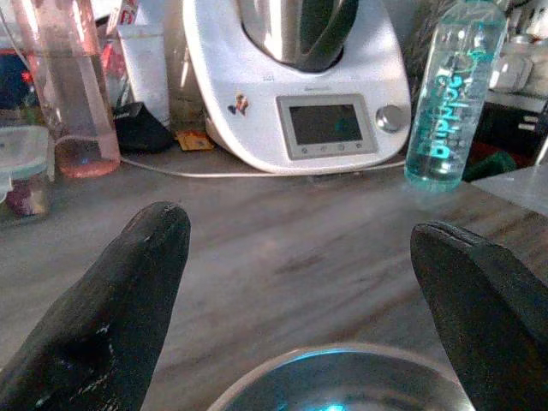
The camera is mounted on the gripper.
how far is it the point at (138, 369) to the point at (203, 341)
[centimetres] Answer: approx. 15.7 cm
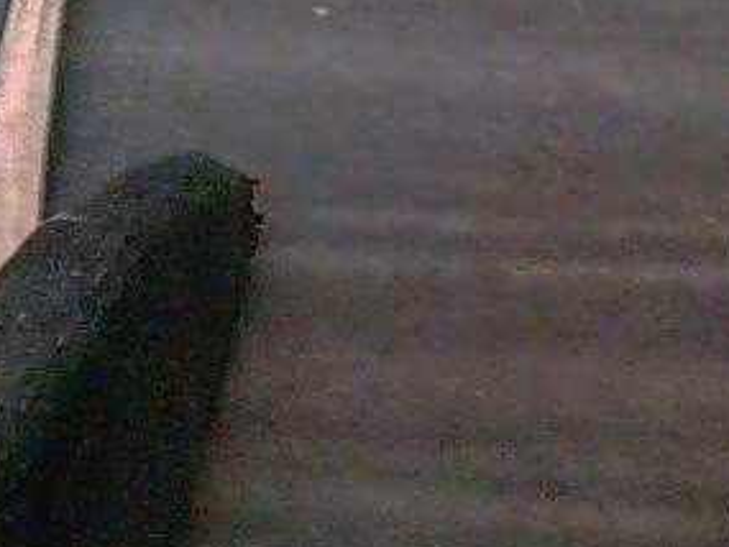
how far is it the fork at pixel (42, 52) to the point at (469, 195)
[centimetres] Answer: approx. 4.9 cm
